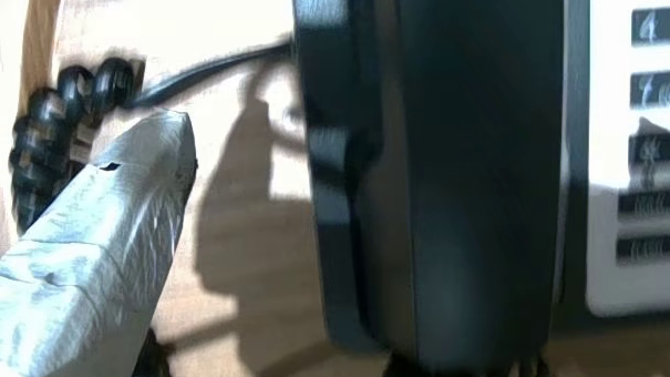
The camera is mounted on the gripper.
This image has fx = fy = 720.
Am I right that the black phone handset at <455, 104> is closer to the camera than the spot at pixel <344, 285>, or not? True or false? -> True.
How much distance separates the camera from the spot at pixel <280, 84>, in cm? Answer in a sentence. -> The spot at pixel <280, 84> has a depth from the camera of 20.8 centimetres.
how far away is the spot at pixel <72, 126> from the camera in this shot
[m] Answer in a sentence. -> The camera is separated from the spot at pixel <72, 126> by 0.199 metres.
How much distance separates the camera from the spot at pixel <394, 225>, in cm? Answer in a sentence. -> The spot at pixel <394, 225> has a depth from the camera of 15.1 centimetres.
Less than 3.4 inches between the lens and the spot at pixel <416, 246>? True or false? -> False.
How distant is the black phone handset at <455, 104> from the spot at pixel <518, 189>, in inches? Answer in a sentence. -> The segment joining the spot at pixel <518, 189> and the black phone handset at <455, 104> has a length of 0.9 inches.
